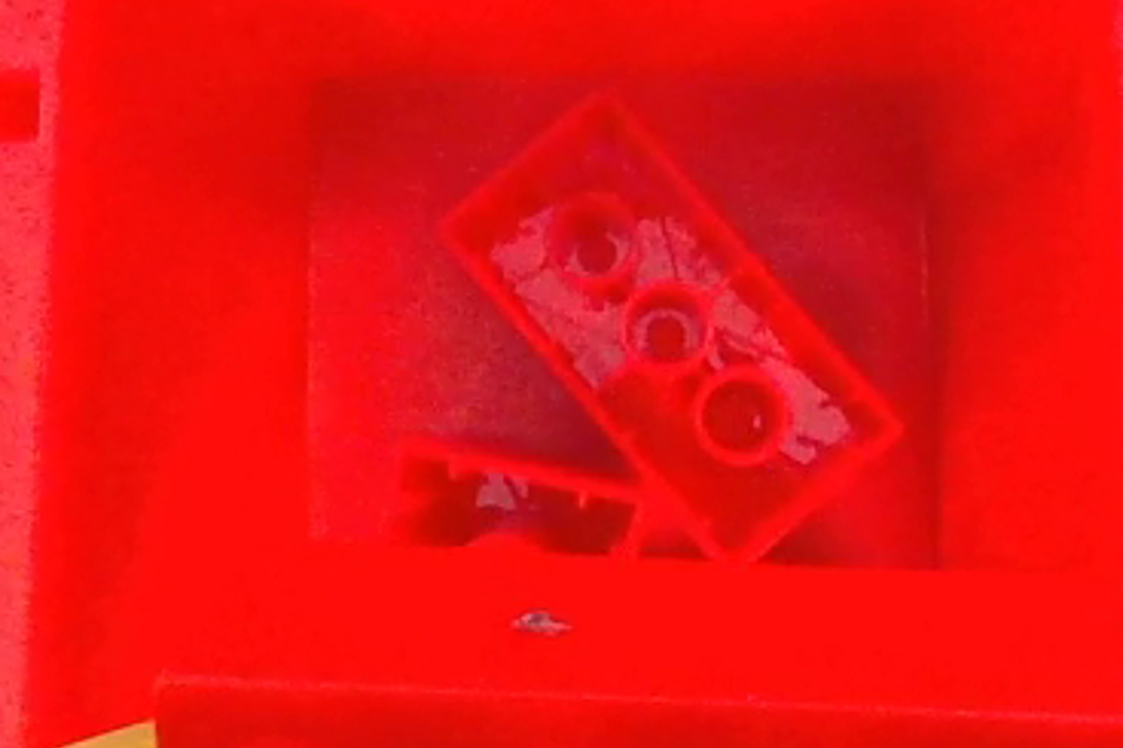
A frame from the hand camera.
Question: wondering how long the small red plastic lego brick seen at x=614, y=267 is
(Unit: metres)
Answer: 0.065

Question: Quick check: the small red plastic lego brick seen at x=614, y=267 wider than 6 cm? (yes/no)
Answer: No.

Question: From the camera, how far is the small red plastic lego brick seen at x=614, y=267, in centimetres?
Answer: 17.2

